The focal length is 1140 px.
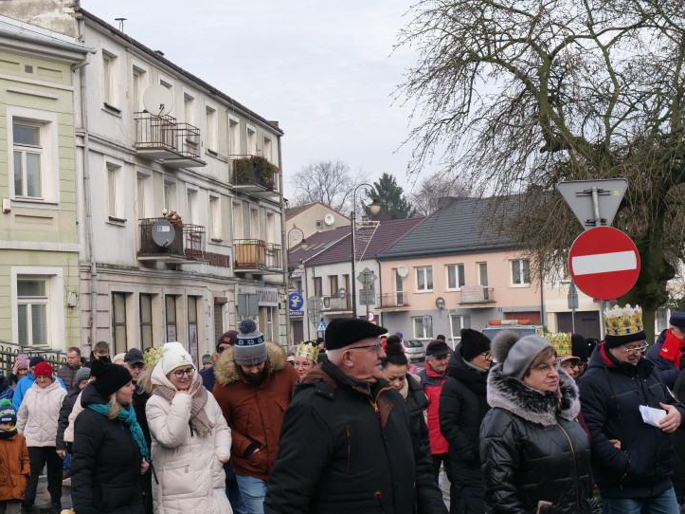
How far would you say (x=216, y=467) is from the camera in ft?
26.3

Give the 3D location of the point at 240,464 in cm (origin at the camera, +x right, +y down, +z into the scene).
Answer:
(-79, 159, 878)

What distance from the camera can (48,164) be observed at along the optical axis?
27947 mm

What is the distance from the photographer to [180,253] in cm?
3425

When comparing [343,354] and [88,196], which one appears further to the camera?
[88,196]

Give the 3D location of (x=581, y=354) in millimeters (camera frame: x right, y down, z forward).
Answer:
(1853, 754, 8965)

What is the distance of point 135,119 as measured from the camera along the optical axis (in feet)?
108

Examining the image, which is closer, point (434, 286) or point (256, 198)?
point (256, 198)

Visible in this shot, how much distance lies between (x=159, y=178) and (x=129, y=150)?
95.9 inches

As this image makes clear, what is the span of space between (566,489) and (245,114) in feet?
128

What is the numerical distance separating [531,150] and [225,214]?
24.4m

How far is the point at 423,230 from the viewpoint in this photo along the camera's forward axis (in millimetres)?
74615

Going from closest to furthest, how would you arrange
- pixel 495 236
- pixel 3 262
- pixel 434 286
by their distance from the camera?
pixel 495 236, pixel 3 262, pixel 434 286

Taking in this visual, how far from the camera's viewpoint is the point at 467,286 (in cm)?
6954

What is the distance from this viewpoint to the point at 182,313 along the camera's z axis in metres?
35.8

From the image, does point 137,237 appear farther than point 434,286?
No

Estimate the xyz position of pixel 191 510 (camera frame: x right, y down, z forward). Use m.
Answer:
(-1.03, 1.73, 7.79)

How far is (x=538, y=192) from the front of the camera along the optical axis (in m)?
18.2

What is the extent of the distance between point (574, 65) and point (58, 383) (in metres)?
9.20

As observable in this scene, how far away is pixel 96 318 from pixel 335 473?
2490 centimetres

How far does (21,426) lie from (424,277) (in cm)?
5970

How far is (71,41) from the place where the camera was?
94.7ft

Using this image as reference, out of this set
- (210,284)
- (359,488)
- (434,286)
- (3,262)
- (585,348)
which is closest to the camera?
(359,488)
